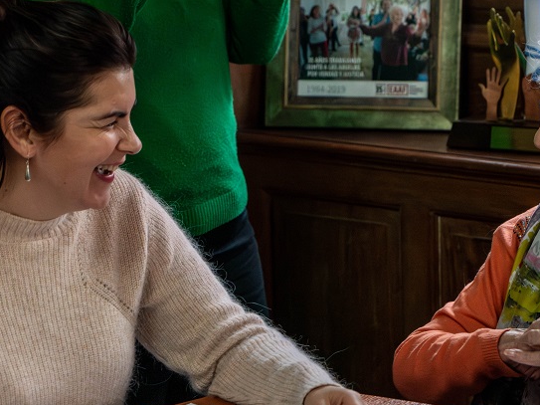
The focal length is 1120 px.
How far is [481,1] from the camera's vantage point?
9.63 feet

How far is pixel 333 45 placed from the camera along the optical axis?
2991 millimetres

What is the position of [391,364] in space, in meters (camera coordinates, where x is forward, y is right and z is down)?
(2.89, 0.31, 0.42)

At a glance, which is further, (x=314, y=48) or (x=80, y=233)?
(x=314, y=48)

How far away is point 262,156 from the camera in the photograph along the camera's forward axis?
2.95 m

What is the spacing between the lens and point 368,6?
295 centimetres

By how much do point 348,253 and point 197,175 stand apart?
86cm

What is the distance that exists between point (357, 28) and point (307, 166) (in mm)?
406

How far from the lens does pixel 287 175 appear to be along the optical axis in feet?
9.56

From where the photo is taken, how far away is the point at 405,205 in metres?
2.72

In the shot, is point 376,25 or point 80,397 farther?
point 376,25

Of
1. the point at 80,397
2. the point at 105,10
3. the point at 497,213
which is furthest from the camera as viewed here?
the point at 497,213

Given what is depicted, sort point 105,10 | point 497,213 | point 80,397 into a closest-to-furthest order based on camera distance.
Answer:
1. point 80,397
2. point 105,10
3. point 497,213

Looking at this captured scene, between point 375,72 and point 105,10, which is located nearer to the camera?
point 105,10

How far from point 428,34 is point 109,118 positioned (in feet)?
5.02

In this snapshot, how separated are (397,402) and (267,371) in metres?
0.19

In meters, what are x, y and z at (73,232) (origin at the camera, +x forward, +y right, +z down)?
(1.62, -0.28, 0.04)

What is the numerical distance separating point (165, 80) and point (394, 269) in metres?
0.97

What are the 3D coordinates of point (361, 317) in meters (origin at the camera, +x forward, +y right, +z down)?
(2.88, 0.24, 0.30)

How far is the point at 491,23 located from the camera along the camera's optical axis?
2.69m

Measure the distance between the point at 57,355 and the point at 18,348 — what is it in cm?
6

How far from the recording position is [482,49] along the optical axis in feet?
9.67

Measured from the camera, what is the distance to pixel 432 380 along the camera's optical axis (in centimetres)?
173
